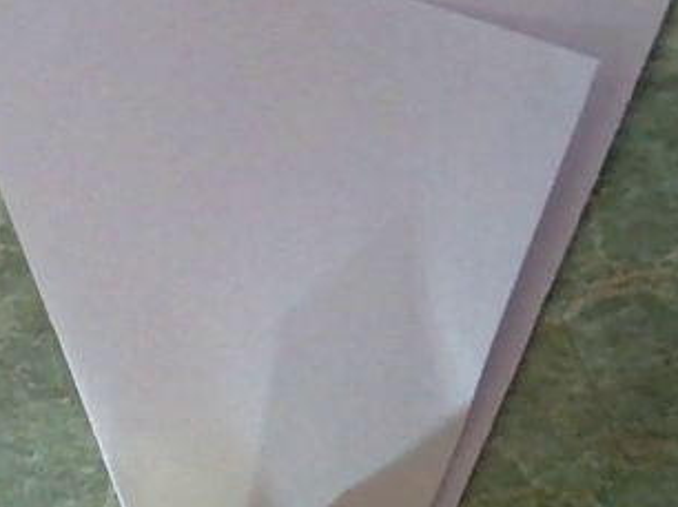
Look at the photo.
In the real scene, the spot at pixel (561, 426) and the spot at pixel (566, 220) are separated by 19 millimetres, point to point.
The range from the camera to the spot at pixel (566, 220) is 80 millimetres.
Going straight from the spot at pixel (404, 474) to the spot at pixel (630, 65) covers 44 millimetres.
